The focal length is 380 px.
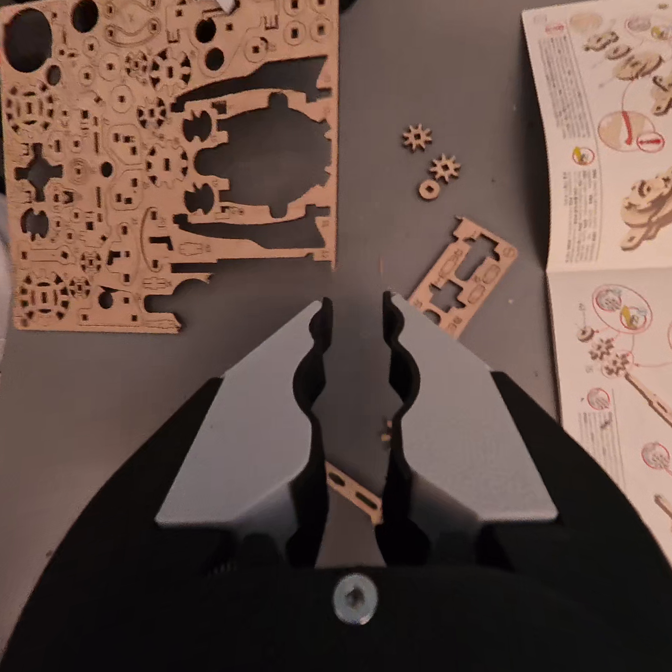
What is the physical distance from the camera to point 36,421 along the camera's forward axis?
0.209 metres

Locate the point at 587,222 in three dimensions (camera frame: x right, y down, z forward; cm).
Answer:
(10.8, -4.9, 15.4)

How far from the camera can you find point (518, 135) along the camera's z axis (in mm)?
182

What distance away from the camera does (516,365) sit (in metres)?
0.162

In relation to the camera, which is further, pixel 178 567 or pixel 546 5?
pixel 546 5

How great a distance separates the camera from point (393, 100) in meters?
0.202

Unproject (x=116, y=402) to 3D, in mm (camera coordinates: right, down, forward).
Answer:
(-109, 33, 201)

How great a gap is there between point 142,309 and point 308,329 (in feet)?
0.406

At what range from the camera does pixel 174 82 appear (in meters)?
0.181

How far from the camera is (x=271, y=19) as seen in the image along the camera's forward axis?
16.7cm

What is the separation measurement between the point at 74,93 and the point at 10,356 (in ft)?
0.461

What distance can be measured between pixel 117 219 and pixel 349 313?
12.4 centimetres

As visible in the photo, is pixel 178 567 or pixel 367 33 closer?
pixel 178 567

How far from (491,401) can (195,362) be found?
0.502ft

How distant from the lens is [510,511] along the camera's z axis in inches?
2.48

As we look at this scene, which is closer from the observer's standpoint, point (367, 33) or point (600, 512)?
point (600, 512)

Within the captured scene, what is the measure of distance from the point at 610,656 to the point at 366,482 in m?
0.128

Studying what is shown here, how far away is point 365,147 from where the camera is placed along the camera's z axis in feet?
0.655

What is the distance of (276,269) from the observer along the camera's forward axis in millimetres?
197

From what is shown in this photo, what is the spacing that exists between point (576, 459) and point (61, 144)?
0.252 meters

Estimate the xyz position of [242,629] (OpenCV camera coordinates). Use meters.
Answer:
(-0.011, 0.036, 0.049)
